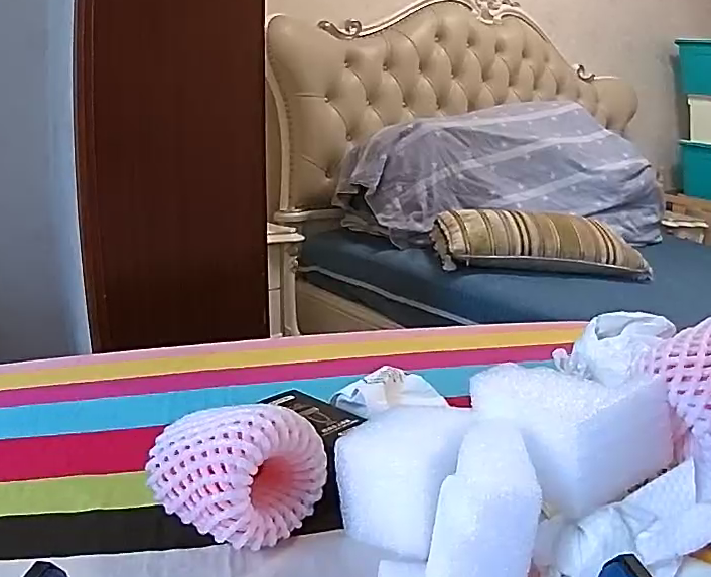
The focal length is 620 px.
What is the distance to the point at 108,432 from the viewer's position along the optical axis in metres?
0.434

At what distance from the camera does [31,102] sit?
1378 millimetres

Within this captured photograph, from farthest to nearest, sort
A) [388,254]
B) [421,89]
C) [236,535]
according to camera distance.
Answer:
[421,89], [388,254], [236,535]

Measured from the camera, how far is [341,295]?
1.970 meters

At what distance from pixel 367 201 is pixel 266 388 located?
1.479 m

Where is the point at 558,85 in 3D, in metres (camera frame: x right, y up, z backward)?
(0.947, 0.986, -2.727)

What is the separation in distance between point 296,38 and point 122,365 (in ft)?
5.733

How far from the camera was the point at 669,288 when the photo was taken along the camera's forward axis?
1487 mm

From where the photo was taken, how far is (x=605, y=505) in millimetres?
256

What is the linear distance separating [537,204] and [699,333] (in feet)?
5.882

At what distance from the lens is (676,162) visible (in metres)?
3.485

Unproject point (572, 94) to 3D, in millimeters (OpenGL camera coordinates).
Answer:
(1038, 969, -2790)

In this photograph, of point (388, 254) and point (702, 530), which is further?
point (388, 254)

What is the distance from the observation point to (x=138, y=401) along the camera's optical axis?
0.492 meters

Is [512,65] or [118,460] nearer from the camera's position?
[118,460]

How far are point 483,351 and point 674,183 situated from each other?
350.5 cm

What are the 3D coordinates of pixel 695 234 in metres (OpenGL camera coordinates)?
(1.951, 0.382, -3.211)

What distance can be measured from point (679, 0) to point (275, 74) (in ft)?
9.601

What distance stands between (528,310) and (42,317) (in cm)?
122.7

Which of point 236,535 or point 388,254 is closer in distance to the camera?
point 236,535

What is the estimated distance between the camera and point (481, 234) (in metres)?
1.572

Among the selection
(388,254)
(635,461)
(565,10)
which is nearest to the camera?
(635,461)

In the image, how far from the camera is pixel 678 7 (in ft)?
10.935
